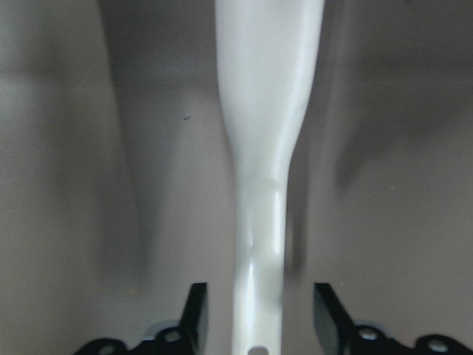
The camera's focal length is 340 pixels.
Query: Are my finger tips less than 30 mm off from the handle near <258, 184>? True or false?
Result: false
